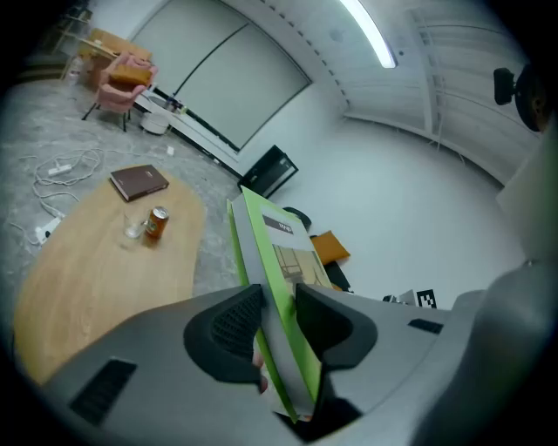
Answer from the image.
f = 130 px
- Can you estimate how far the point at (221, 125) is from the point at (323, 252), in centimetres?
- 296.9 centimetres
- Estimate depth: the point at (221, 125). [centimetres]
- 226.2 centimetres
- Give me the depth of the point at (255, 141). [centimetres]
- 254.4 centimetres
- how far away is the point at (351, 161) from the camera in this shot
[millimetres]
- 1955 millimetres
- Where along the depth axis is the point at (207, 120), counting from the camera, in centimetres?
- 210.6 centimetres
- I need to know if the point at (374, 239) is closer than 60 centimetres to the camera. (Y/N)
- N
